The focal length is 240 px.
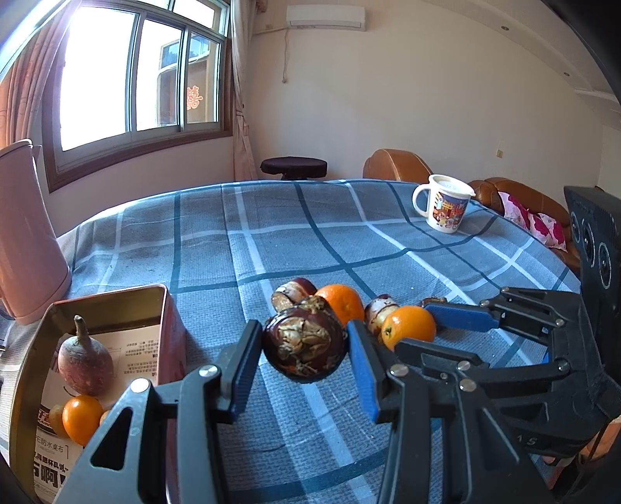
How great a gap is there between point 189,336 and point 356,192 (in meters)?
0.37

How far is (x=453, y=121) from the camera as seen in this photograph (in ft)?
5.90

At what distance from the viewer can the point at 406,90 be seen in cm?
174.8

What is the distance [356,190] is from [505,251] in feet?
1.05

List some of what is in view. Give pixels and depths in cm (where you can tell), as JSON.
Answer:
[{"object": "blue checked tablecloth", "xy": [272, 240], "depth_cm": 33.1}, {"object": "purple stemmed fruit", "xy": [85, 363]}, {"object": "open tin", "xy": [163, 310], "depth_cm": 14.6}, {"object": "dark stool", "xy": [294, 168], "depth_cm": 189.5}, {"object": "small orange fruit", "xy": [81, 419]}, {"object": "brown sofa", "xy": [516, 193]}]

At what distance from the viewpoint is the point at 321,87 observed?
1.90 m

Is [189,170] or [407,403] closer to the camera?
[407,403]

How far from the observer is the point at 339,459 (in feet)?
0.35

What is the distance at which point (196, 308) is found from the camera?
0.22 meters

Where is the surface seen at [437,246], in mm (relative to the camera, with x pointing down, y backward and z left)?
(-31, -357, -226)

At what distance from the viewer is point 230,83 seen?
1677 mm

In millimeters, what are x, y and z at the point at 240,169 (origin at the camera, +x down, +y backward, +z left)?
(-973, -2215, 646)

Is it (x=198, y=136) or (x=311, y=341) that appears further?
(x=198, y=136)

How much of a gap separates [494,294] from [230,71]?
98.08 inches

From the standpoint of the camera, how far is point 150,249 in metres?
0.28

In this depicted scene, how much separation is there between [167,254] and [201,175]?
1.72 meters

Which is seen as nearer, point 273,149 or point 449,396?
point 449,396

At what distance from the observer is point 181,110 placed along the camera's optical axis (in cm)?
129.4
